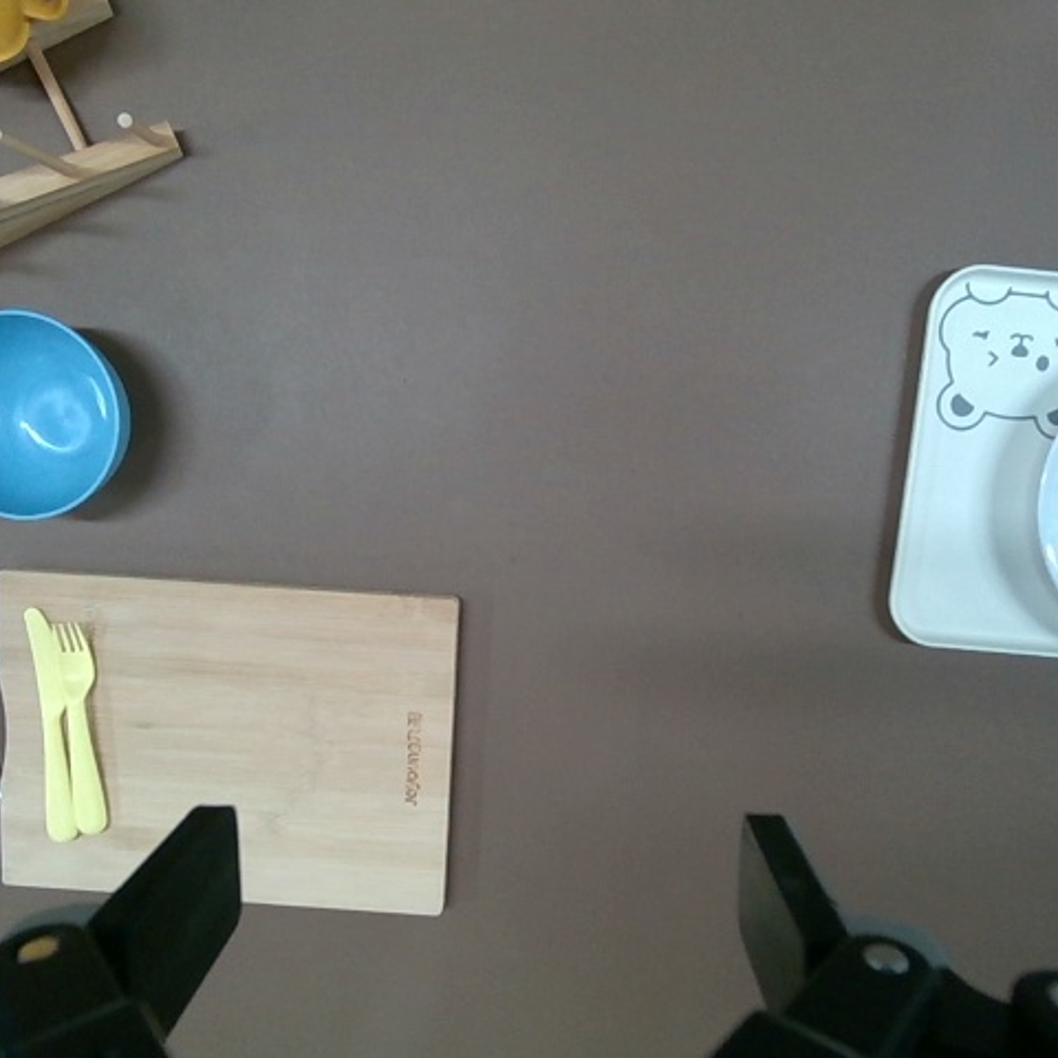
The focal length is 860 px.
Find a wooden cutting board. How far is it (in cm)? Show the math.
Position in the image: (296, 706)
Edges: (7, 729), (451, 756)
Span in pixels = √((451 - 7)² + (756 - 729)²) = 445 px
Physical span ≈ 32.4 cm
Depth = focal length × physical span / span in pixels = 860 × 32.4 / 445 = 62.6 cm
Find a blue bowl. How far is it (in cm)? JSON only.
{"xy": [20, 406], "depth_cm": 58.0}
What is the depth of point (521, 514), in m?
0.606
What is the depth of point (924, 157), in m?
0.578
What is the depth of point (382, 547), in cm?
60.9
